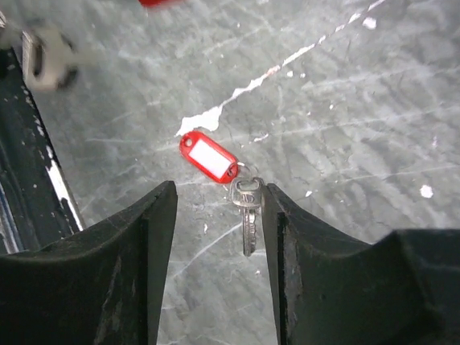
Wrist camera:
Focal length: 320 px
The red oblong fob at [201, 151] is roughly 2 centimetres across.
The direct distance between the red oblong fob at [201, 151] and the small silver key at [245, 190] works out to 4 centimetres.
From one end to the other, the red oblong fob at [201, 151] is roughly 5 centimetres.
